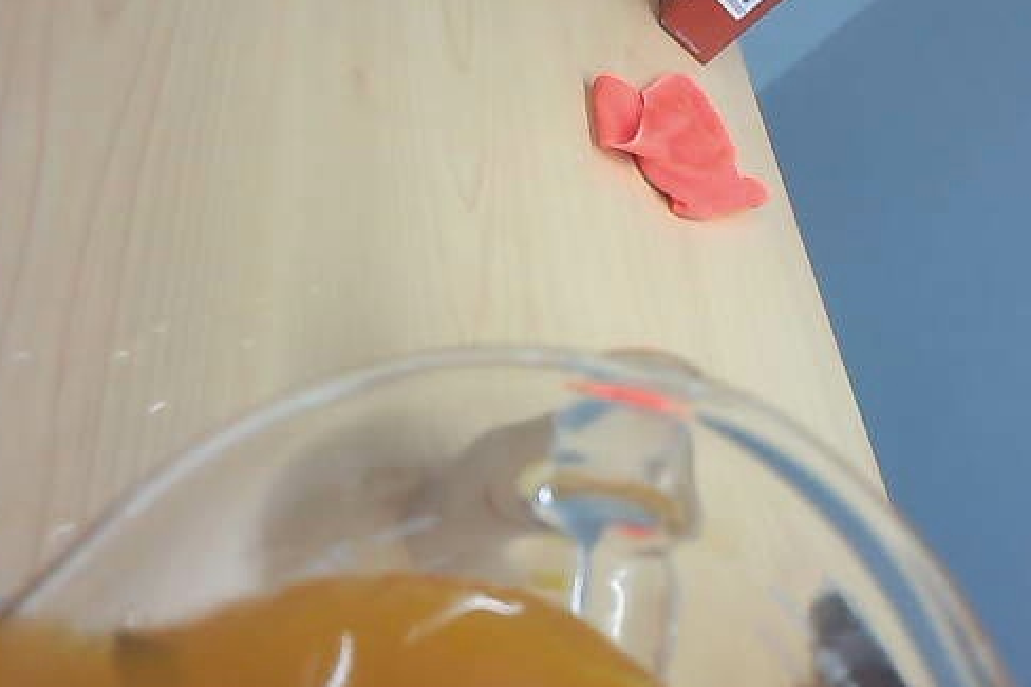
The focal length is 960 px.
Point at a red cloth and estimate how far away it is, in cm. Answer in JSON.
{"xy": [666, 125], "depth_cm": 72.6}
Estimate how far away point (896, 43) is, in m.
2.385
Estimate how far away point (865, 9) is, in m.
2.519
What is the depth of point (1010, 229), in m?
1.897
